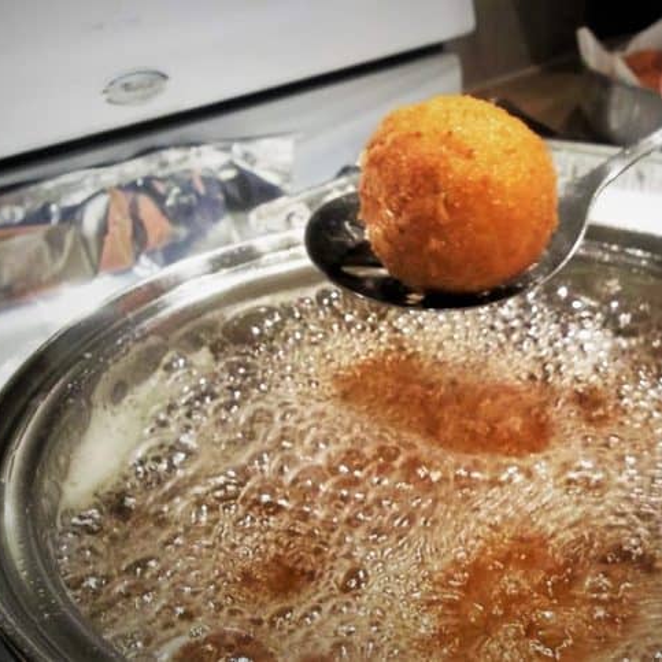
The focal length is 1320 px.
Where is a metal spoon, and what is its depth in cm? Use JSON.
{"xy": [573, 218], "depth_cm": 35.9}
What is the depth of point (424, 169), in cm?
31.2
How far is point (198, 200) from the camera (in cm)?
45.8
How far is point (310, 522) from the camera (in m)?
0.316
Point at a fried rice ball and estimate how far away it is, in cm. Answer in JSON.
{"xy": [457, 195], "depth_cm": 31.0}
